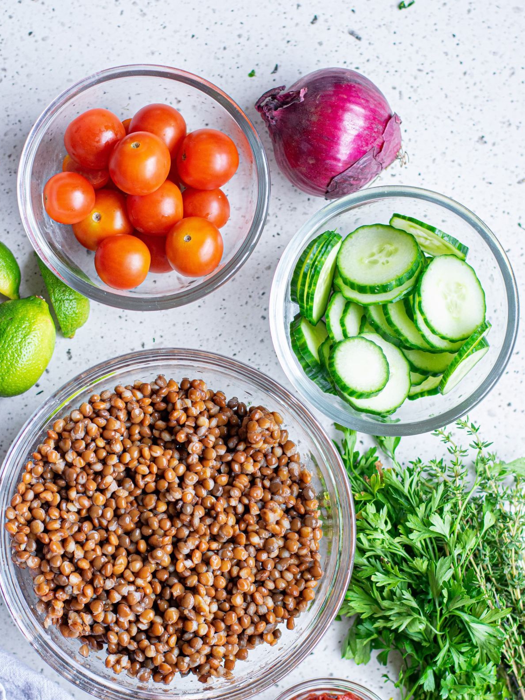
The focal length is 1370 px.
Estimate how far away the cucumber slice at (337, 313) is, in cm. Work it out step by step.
Edge pixels: (337, 291), (333, 341)
True span ≈ 2.6 cm
Apparent span = √((337 - 333)² + (341 - 291)²) = 50 px
Depth = focal length × true span / apparent span = 1370 × 2.6 / 50 = 71.2 cm
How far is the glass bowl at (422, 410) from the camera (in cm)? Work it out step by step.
Edge pixels: (268, 311), (518, 311)
True span ≈ 13.3 cm
Apparent span = 518 - 268 = 250 px
Depth = focal length × true span / apparent span = 1370 × 13.3 / 250 = 72.9 cm
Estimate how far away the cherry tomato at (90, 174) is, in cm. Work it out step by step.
Edge pixels: (62, 164), (108, 182)
True span ≈ 2.6 cm
Apparent span = √((108 - 62)² + (182 - 164)²) = 49 px
Depth = focal length × true span / apparent span = 1370 × 2.6 / 49 = 72.7 cm
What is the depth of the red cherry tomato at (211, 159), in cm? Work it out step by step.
Edge pixels: (175, 159), (239, 159)
True span ≈ 3.3 cm
Apparent span = 239 - 175 = 64 px
Depth = focal length × true span / apparent span = 1370 × 3.3 / 64 = 70.6 cm
